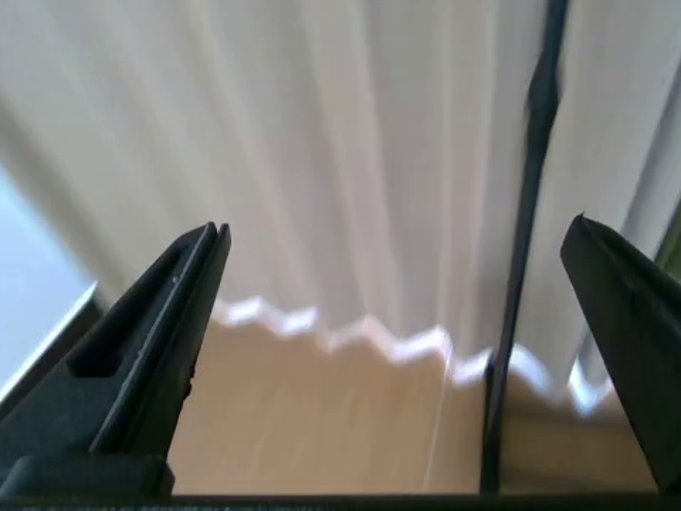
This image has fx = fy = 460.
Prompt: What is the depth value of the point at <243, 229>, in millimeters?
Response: Roughly 1076 mm

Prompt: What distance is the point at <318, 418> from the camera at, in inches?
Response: Roughly 46.7 in

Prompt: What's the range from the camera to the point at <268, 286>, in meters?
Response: Roughly 1.246 m

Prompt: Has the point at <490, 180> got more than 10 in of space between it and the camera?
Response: Yes

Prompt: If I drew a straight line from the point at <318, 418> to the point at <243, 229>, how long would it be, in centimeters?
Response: Roughly 51.4 cm

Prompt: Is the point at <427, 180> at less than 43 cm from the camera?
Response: No

